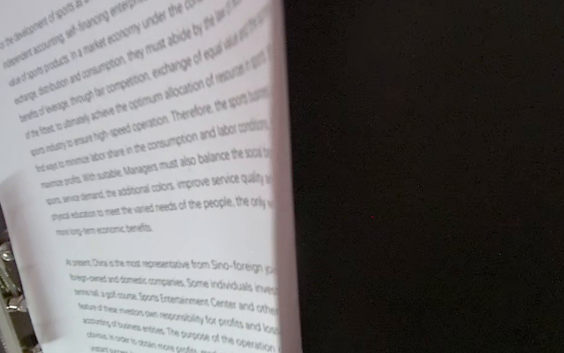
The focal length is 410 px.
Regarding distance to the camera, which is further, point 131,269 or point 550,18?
point 131,269

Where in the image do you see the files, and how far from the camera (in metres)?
[136, 167], 0.139 metres

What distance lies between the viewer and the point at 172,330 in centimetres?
14.8

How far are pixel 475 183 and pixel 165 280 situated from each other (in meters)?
0.107

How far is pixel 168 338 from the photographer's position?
0.492 feet

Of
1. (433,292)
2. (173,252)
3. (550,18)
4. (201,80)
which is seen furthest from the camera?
(173,252)

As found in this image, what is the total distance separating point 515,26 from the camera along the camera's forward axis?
7.8cm

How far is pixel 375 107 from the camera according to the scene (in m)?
0.094

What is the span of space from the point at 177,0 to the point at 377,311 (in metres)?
0.095

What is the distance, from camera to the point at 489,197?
0.281 feet

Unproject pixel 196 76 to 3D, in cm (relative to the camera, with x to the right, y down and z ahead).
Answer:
(-2.4, -2.6, 11.8)

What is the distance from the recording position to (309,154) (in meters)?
0.105

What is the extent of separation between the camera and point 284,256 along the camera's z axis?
0.115 metres

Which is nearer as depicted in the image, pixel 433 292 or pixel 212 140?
pixel 433 292

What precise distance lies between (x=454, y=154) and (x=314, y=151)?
33 millimetres

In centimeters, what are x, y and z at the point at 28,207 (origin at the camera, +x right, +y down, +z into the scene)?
(-11.1, 1.4, 18.0)

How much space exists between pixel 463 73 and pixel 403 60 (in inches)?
0.49

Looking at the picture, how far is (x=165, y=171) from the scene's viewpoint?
0.435 feet
